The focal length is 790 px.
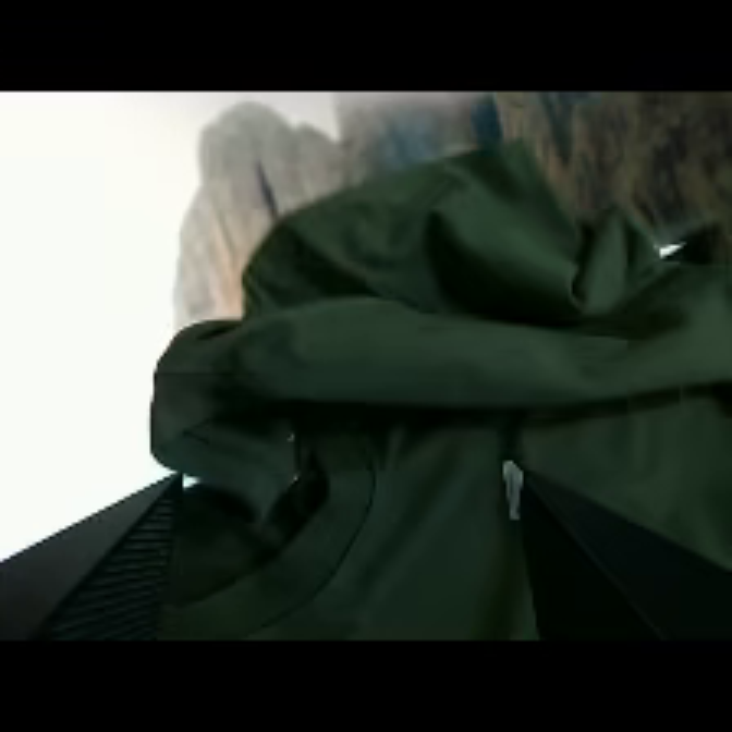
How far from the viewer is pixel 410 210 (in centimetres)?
44.2

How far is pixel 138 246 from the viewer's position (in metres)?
0.40

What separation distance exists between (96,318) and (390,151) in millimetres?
196

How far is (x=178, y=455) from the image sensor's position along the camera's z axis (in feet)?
1.23

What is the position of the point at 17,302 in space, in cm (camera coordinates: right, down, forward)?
(-15.4, -3.6, 37.5)

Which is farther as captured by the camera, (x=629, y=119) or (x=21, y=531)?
(x=629, y=119)

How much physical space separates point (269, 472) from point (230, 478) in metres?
0.02

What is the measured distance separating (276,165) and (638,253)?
22.5 centimetres

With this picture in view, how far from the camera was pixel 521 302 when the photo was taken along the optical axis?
0.44m

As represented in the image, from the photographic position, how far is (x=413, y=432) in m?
0.42

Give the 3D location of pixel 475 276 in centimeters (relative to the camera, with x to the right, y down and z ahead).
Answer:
(7.5, -5.7, 43.8)

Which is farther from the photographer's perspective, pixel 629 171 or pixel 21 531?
pixel 629 171

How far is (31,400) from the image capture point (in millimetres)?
368

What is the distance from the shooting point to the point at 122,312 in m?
0.39

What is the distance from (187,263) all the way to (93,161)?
70 millimetres

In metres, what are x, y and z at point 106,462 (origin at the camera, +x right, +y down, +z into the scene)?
(-0.112, 0.040, 0.372)

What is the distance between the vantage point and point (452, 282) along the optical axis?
446 millimetres

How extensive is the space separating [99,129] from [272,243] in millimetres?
106

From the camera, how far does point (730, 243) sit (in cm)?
52.2

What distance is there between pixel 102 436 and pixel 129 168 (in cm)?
14.1
